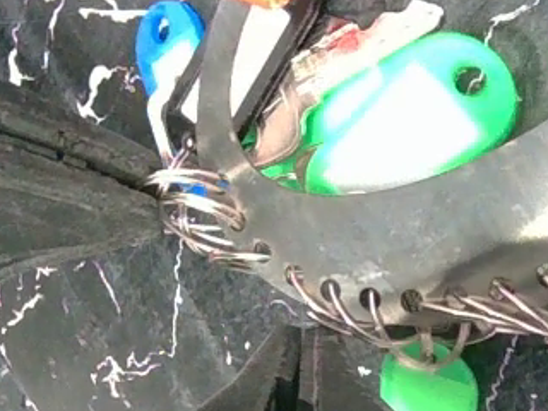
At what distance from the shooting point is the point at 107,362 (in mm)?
228

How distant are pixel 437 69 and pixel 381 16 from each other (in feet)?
0.07

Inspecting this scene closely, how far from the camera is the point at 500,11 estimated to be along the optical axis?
12.9 centimetres

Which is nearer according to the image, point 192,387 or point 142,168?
point 142,168

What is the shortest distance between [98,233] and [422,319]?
0.214 feet

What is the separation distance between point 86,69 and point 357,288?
109 millimetres

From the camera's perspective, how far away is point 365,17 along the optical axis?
0.15m

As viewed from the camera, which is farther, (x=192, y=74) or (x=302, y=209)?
(x=192, y=74)

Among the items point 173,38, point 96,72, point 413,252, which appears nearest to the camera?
point 413,252

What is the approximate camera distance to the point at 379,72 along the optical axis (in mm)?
136

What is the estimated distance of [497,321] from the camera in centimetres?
11.9

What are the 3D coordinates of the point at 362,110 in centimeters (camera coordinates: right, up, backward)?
(1.6, 1.7, -13.7)

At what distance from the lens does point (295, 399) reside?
0.10 m

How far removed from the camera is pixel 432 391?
13.9cm

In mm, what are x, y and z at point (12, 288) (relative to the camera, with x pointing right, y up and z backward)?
(-87, -28, -255)

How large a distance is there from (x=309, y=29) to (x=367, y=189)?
3.7 centimetres

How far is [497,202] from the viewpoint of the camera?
0.12 meters

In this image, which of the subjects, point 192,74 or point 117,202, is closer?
point 117,202

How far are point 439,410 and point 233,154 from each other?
0.210ft

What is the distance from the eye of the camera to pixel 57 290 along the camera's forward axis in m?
0.24

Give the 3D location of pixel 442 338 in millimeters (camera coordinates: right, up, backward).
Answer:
(30, -24, -131)

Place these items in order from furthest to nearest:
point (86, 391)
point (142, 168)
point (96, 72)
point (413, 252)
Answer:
point (86, 391)
point (96, 72)
point (142, 168)
point (413, 252)

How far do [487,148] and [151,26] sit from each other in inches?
3.45
